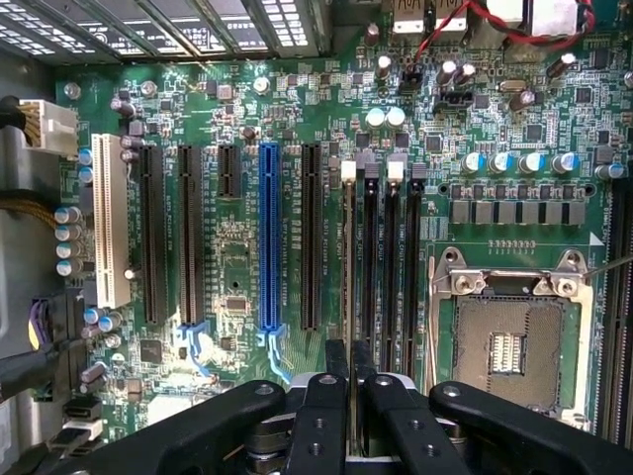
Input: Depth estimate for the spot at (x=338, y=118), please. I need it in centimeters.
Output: 18.7 centimeters, roughly.
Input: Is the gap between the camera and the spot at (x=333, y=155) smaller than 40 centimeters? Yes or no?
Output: Yes
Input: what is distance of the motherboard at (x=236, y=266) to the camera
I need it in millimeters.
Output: Depth: 198 millimeters.
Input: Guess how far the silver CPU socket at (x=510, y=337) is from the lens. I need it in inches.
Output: Depth: 7.4 inches.
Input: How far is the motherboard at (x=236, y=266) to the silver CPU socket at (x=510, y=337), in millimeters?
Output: Estimated: 139 millimeters.
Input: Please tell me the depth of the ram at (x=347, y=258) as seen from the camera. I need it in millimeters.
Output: About 184 millimeters.
